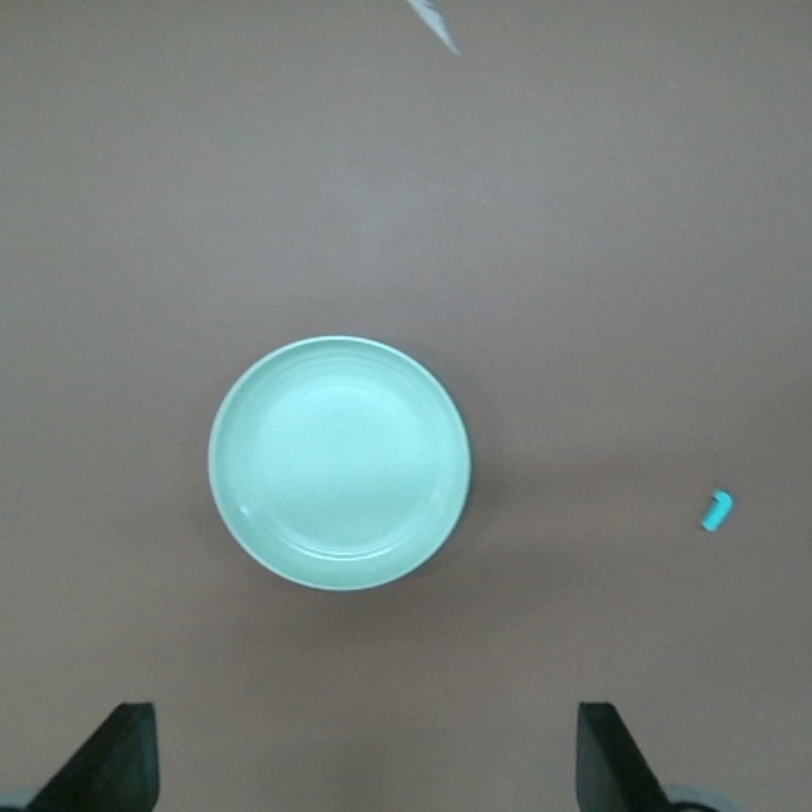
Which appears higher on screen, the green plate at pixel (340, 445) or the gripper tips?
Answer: the green plate at pixel (340, 445)
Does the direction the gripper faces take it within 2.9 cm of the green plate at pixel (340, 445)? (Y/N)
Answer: N
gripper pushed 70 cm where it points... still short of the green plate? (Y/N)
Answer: N
